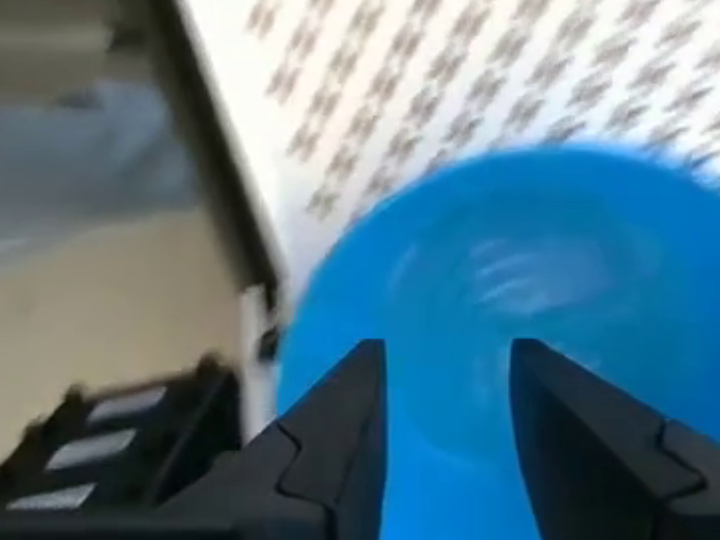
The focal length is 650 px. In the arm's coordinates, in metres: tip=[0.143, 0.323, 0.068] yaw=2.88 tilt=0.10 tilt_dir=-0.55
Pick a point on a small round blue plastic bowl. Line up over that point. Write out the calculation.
Small round blue plastic bowl: pixel (567, 246)
Where the gripper would land: (466, 260)
Offset right in the image ≈ 0.025 m
Offset up in the image ≈ 0.004 m
Image right, in the arm's axes = (cos(yaw), sin(yaw)) = (cos(2.88), sin(2.88)) = (-0.966, 0.259)
Image up, in the arm's axes = (-sin(yaw), cos(yaw)) = (-0.259, -0.966)
Move = offset right × image right + offset up × image up = 0.025 × (-0.966, 0.259) + 0.004 × (-0.259, -0.966) = (-0.025, 0.003) m
New position = tip + move = (0.143, 0.323) + (-0.025, 0.003) = (0.118, 0.326) m
Length of the move = √((-0.025)² + 0.003²) = 0.025 m
Lined up to begin with (within 0.02 m)? 0.025 ≥ 0.02, so no
